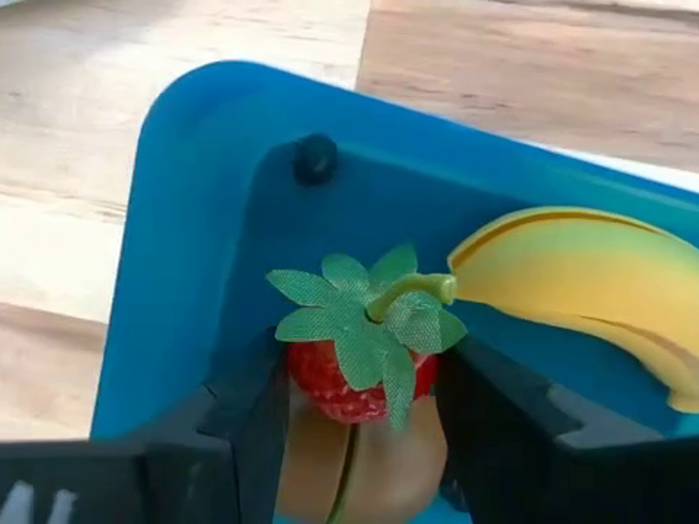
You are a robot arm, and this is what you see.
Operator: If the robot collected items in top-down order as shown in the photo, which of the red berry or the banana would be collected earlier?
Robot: The banana.
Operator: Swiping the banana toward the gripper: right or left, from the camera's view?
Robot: Left.
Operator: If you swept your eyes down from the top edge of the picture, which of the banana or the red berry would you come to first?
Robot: The banana.
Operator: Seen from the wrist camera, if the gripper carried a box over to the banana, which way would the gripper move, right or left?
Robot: Right.
